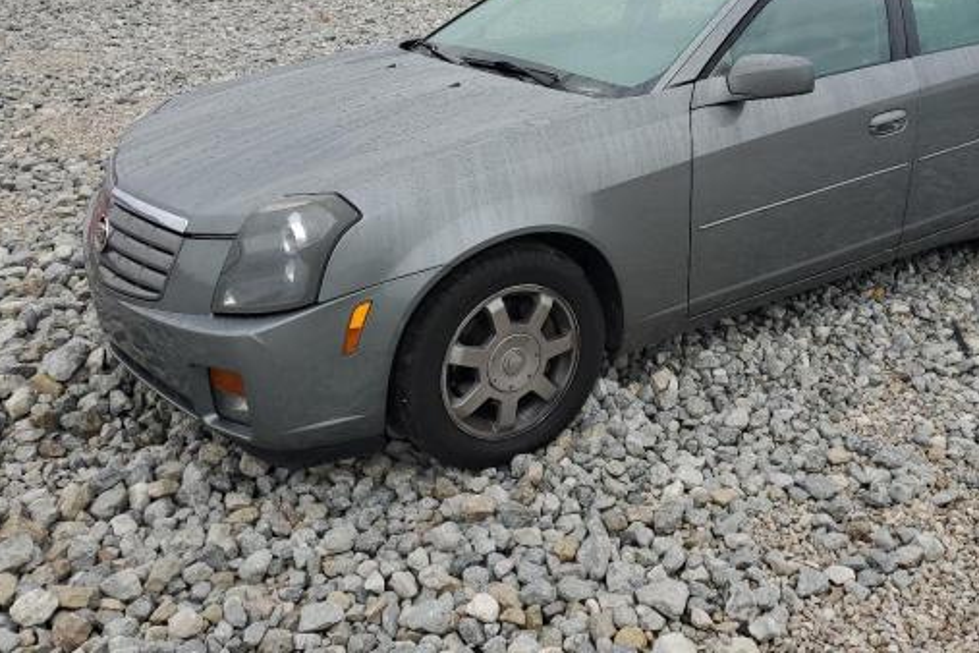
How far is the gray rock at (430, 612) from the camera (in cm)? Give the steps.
Edges: (401, 616), (454, 616)
Actual span ≈ 13.6 cm
Span in the image = 454 − 401 = 53 px
Focal length ≈ 990 px
Distance from the camera = focal length × actual span ÷ span in the image = 990 × 13.6 ÷ 53 = 254.0 cm
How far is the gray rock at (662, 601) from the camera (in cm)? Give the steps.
Edges: (635, 597), (688, 597)
Actual span ≈ 14.1 cm
Span in the image = 688 − 635 = 53 px
Distance from the camera = focal length × actual span ÷ span in the image = 990 × 14.1 ÷ 53 = 263.4 cm
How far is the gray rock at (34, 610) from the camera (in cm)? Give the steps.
Edges: (9, 607), (58, 607)
Actual span ≈ 12.1 cm
Span in the image = 58 − 9 = 49 px
Distance from the camera = focal length × actual span ÷ span in the image = 990 × 12.1 ÷ 49 = 244.5 cm
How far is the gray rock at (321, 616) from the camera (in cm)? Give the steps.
Edges: (298, 620), (344, 612)
Actual span ≈ 11.7 cm
Span in the image = √((344 − 298)² + (620 − 612)²) = 47 px
Distance from the camera = focal length × actual span ÷ span in the image = 990 × 11.7 ÷ 47 = 246.4 cm
